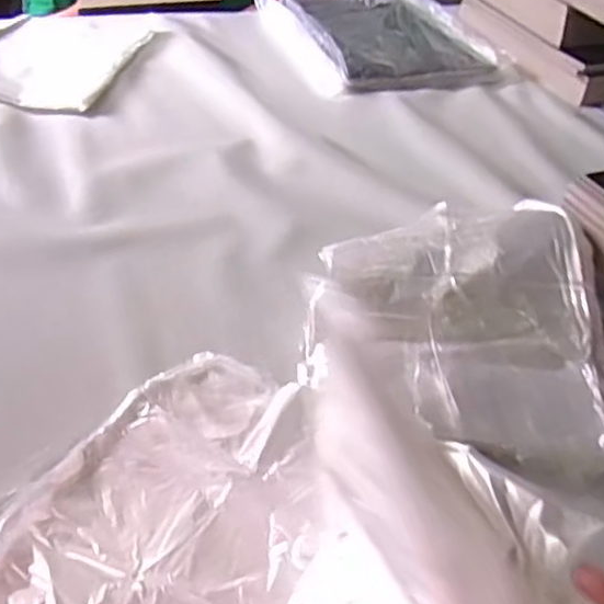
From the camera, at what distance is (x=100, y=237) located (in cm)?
69.4

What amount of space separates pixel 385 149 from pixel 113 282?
417mm

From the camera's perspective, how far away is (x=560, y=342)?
1.833ft

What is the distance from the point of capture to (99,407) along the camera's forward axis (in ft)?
1.723

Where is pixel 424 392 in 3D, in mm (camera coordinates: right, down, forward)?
(92, 68, 528)

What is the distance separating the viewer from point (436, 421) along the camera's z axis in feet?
1.670

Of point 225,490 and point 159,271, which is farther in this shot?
point 159,271

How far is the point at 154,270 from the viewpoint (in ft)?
2.162

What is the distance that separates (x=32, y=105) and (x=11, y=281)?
352 millimetres

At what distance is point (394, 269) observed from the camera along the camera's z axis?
1.942 ft

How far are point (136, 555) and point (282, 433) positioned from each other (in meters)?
0.130

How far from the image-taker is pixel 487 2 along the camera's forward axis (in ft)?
3.895

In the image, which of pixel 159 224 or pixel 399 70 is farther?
pixel 399 70

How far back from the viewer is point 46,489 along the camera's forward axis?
1.492 ft

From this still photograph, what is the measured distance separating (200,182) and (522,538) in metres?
0.523

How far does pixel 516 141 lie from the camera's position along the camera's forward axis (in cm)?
91.7

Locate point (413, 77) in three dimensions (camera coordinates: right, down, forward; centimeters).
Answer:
(16.2, -32.6, 102.0)

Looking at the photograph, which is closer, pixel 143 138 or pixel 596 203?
pixel 596 203

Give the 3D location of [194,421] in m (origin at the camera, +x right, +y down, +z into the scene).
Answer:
(-0.080, 0.088, 0.515)

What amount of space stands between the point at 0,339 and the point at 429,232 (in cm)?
37.9

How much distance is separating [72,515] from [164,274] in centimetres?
26.9

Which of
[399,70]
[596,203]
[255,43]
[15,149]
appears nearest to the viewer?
[596,203]

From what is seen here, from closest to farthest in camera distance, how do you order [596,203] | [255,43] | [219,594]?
[219,594], [596,203], [255,43]
